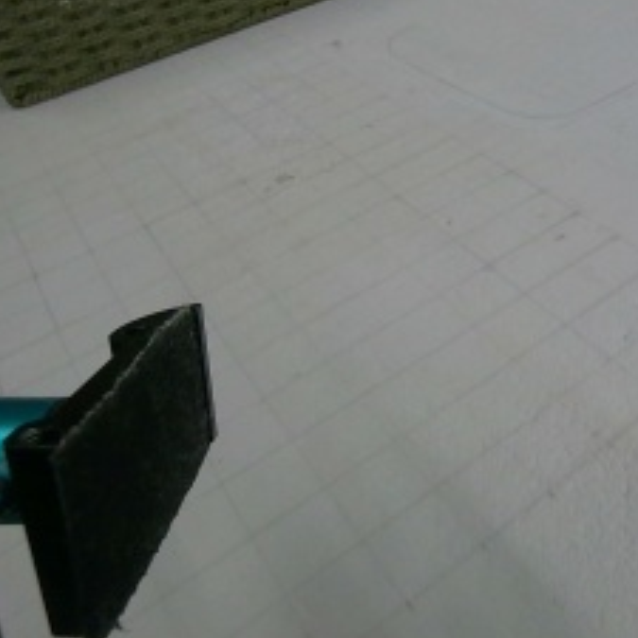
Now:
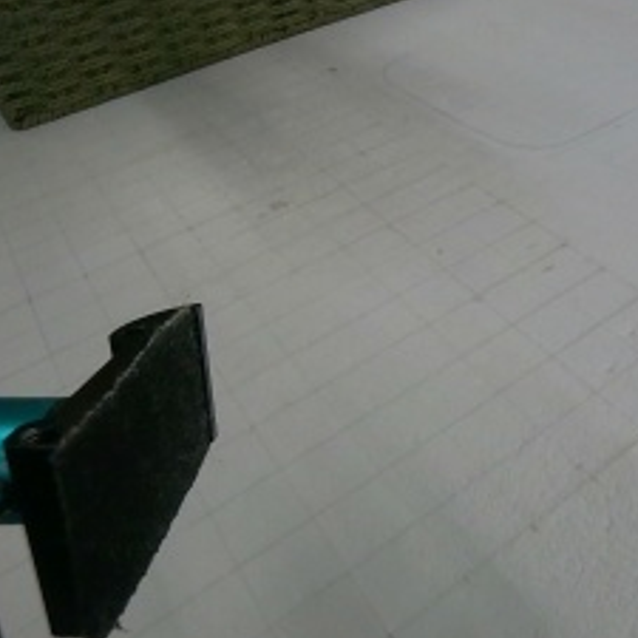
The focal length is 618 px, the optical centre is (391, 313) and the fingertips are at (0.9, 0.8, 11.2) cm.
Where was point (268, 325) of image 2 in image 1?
[276, 297]
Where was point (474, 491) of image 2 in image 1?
[490, 459]
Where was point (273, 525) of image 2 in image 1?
[286, 495]
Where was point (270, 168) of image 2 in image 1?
[276, 142]
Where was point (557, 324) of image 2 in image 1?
[570, 292]
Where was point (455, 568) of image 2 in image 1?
[472, 535]
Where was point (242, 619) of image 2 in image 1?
[258, 587]
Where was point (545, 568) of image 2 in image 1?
[564, 534]
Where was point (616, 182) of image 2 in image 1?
[628, 150]
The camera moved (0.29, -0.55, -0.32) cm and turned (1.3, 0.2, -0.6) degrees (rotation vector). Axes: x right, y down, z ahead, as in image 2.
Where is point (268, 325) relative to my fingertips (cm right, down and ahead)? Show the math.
Same point in image 1: (276, 297)
Lens distortion: small
Without the rotation = (276, 297) rotated by (-1.3, -0.2, 0.6) degrees = (274, 310)
Disparity in y = 310 - 325 = -15 px
Pixels from centre = 310 - 313 = -3 px
Depth = (focal length * move down - pixels from centre * move ahead) / disparity = (618 * (-0.55) - (-3) * (-0.32)) / (-15) = (-339.9 - 0.96) / (-15) = -340.86 / (-15) = 22.7 cm
Right of the camera = (x - centre x) * depth / focal length = (268 - 391) * 22.7 / 618 = -4.5 cm
Down from the camera = (y - centre y) * depth / focal length = (325 - 313) * 22.7 / 618 = 0.4 cm
Offset = (right, down, depth) - fingertips = (-4.5, 0.4, 22.7) - (0.9, 0.8, 11.2) = (-5.4, -0.4, 11.5) cm
Between the fingers? no
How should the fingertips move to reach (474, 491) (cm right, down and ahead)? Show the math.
Same point in image 1: (490, 459)
Lens distortion: small
Without the rotation = (490, 459) rotated by (-1.3, -0.2, 0.6) degrees = (487, 475)
Disparity in y = 475 - 491 = -16 px
Pixels from centre = 475 - 313 = 162 px
Depth = (focal length * move down - pixels from centre * move ahead) / disparity = (618 * (-0.55) - 162 * (-0.32)) / (-16) = (-339.9 - (-51.84)) / (-16) = -288.06 / (-16) = 18.0 cm
Right of the camera = (x - centre x) * depth / focal length = (474 - 391) * 18.0 / 618 = 2.4 cm
Down from the camera = (y - centre y) * depth / focal length = (491 - 313) * 18.0 / 618 = 5.2 cm
Offset = (right, down, depth) - fingertips = (2.4, 5.2, 18.0) - (0.9, 0.8, 11.2) = (1.5, 4.4, 6.8) cm
Between the fingers? no
